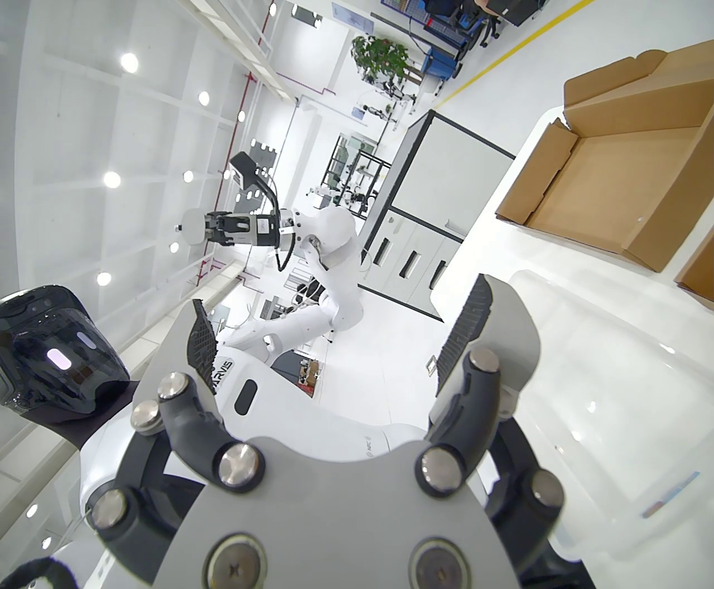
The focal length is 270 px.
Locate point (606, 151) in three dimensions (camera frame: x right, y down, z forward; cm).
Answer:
(46.5, -24.6, 43.4)

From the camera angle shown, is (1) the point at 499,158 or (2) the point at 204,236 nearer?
(2) the point at 204,236

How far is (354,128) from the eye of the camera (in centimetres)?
538.4

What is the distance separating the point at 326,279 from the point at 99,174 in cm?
399.1

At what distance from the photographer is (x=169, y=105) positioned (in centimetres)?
353.6

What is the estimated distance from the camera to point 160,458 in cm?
7.5

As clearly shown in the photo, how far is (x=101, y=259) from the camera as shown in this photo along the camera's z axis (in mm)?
3484

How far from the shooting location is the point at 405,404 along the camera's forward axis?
2.587m

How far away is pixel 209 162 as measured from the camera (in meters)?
4.811

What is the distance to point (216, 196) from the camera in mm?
5355

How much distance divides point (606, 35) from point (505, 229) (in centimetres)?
199.3

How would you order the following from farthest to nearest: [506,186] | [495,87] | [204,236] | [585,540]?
[495,87], [506,186], [204,236], [585,540]

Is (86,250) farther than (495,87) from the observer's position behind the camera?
Yes

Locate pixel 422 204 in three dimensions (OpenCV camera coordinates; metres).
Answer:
(0.318, -0.352, 1.101)

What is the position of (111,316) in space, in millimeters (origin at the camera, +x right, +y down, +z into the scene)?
(-3532, 406, 3958)

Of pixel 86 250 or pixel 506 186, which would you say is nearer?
pixel 506 186

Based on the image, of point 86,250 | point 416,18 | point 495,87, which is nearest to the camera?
point 495,87

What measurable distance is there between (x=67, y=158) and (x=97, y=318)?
7.404 feet

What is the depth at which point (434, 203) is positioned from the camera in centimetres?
110.0

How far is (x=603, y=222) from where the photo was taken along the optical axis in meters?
0.395

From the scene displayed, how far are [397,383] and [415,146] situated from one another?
2.507 metres

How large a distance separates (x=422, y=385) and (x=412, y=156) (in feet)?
6.640

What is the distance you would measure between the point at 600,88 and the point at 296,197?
582.9 cm
